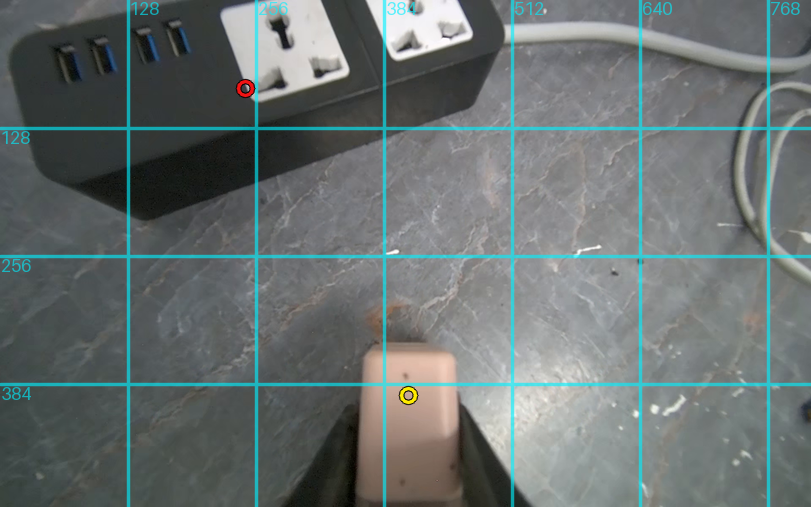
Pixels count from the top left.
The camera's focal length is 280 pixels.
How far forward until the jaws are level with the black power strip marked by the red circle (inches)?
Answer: 1.7 inches
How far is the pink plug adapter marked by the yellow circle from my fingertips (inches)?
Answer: 1.0 inches
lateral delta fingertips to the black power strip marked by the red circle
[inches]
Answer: 2.0 inches left
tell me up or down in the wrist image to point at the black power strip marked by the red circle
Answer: Up
